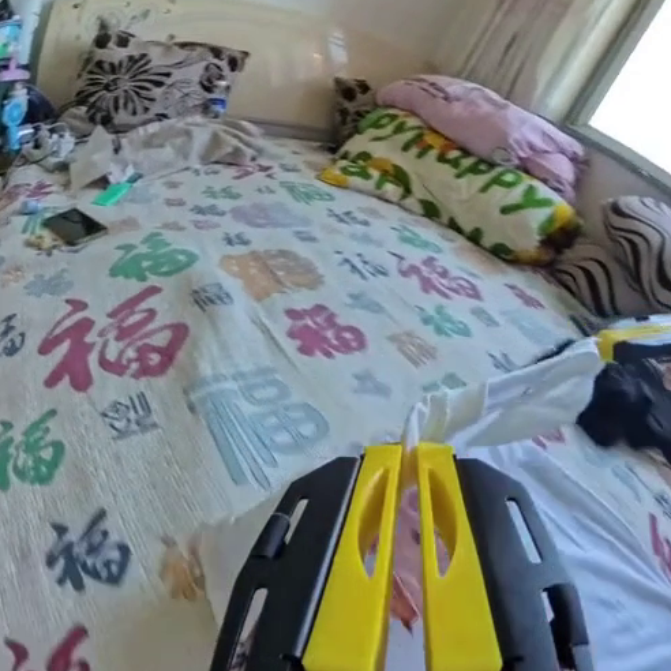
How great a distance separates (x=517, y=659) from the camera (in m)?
0.044

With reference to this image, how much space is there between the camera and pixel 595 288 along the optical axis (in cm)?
103.1

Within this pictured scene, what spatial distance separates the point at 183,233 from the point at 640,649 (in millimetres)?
947

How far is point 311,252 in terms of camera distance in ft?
2.450

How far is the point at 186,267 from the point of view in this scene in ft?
1.984

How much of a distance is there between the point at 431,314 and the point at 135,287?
1.585 ft

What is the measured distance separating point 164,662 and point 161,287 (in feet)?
1.604

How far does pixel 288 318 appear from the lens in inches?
21.93

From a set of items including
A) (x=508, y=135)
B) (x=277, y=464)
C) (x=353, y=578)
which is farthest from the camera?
(x=508, y=135)

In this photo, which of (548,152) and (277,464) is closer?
(277,464)

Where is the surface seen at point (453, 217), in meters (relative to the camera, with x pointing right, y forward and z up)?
(0.348, 1.143, 0.377)

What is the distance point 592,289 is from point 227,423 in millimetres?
1146

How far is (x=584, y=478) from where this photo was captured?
1.436ft

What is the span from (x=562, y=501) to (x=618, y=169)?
1.383 m

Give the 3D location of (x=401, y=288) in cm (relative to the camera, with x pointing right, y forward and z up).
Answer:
(12.1, 71.6, 9.0)

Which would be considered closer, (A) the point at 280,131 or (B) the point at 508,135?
(B) the point at 508,135

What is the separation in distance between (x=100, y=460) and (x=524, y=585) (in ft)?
1.240

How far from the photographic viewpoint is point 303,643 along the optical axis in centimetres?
5.5

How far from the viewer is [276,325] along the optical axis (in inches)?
21.19

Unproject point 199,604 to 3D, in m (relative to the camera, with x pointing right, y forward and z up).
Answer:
(-0.114, 0.236, -0.195)

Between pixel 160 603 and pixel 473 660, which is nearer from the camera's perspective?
pixel 473 660

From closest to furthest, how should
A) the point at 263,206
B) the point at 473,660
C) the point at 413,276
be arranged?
the point at 473,660
the point at 413,276
the point at 263,206

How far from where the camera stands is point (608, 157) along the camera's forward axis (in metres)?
1.186
